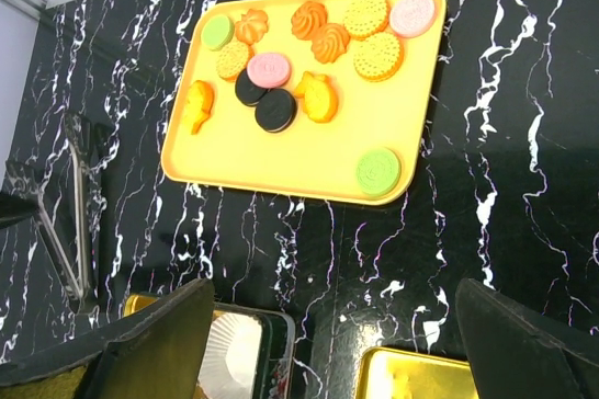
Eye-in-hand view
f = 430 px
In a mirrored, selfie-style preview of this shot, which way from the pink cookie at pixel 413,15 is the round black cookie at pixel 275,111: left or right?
right

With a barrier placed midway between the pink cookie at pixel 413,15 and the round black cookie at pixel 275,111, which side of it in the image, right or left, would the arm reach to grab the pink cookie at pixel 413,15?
right

